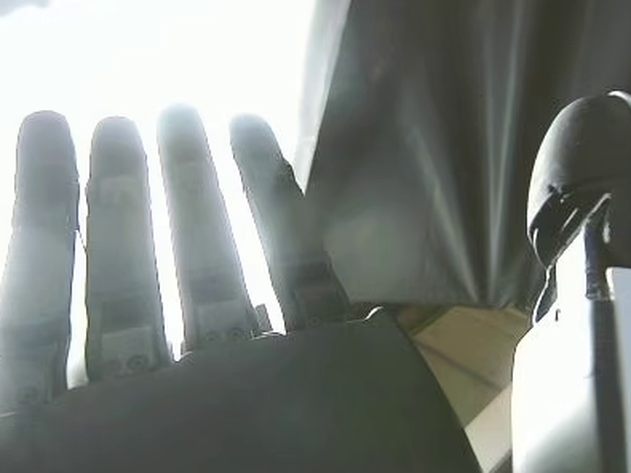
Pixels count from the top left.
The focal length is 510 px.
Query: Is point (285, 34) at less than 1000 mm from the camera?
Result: yes
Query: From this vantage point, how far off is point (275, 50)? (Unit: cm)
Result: 57.5 cm
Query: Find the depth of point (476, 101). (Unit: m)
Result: 0.773 m
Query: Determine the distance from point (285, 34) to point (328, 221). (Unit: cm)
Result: 47.4 cm
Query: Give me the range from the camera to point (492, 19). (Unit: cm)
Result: 71.5 cm
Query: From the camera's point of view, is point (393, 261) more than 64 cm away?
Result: yes
